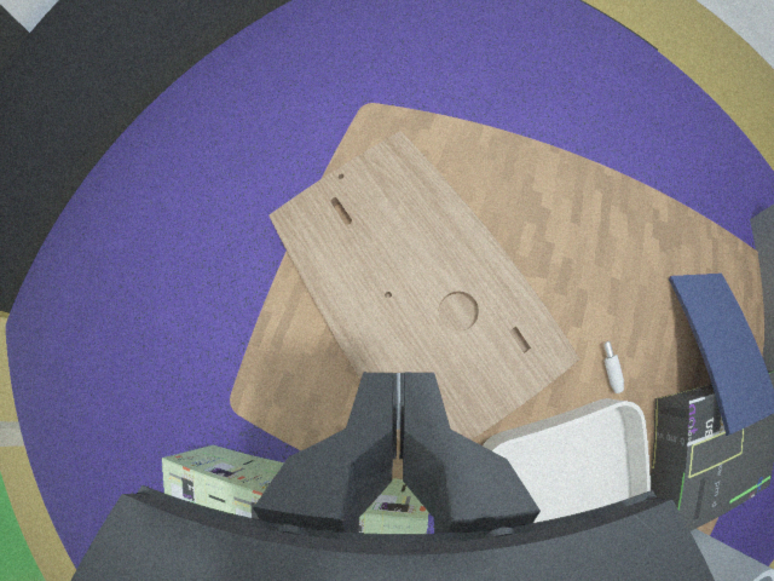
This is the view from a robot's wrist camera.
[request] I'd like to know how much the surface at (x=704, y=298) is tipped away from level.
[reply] 25 degrees
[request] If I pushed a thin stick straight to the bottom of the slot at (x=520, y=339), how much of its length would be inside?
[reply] 6 mm
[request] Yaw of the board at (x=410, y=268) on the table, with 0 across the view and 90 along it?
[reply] 58 degrees
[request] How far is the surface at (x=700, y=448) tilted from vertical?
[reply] 90 degrees
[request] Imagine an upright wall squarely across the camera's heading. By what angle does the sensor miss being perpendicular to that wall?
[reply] 16 degrees
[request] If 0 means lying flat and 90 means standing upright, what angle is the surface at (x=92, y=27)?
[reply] 90 degrees
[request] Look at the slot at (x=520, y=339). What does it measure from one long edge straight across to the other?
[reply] 6 mm
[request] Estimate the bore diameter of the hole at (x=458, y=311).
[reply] 25 mm
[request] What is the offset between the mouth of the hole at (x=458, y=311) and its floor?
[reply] 7 mm
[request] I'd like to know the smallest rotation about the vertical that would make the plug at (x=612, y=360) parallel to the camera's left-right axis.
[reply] 75 degrees
